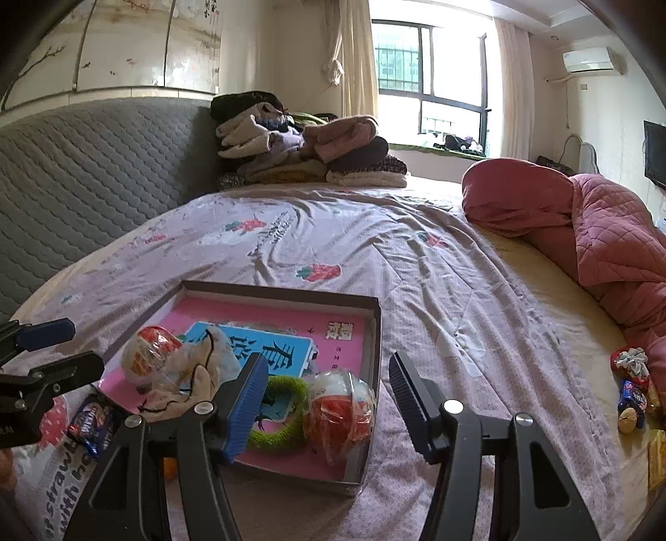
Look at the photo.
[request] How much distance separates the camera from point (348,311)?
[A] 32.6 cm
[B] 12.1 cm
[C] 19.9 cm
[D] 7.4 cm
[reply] [A]
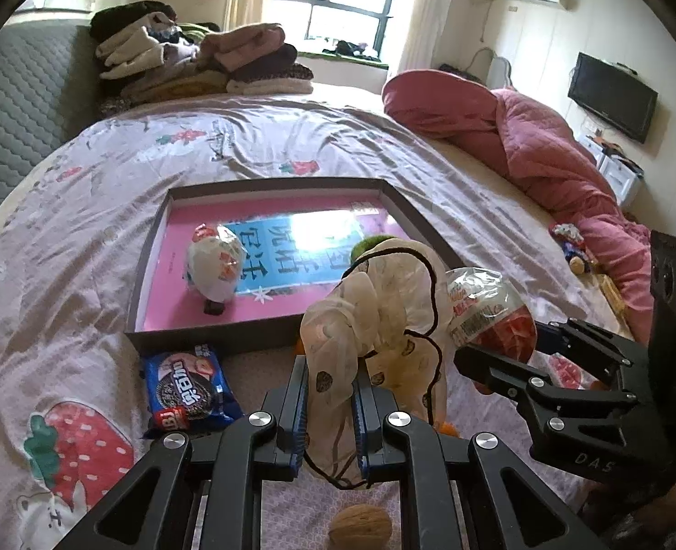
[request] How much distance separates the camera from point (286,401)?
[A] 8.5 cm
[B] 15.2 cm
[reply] [A]
